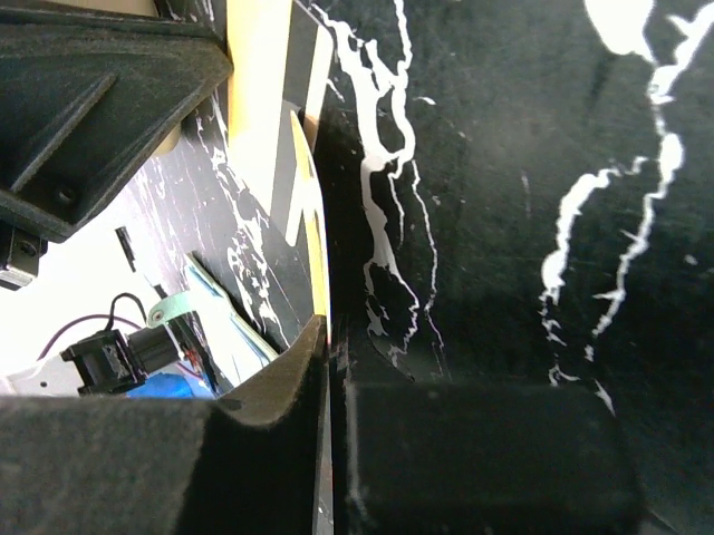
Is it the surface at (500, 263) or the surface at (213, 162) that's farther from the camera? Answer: The surface at (213, 162)
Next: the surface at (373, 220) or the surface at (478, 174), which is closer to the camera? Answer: The surface at (478, 174)
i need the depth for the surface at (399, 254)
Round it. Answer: ~5 in
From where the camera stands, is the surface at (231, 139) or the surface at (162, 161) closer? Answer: The surface at (231, 139)
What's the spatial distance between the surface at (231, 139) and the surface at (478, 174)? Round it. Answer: ~5 in
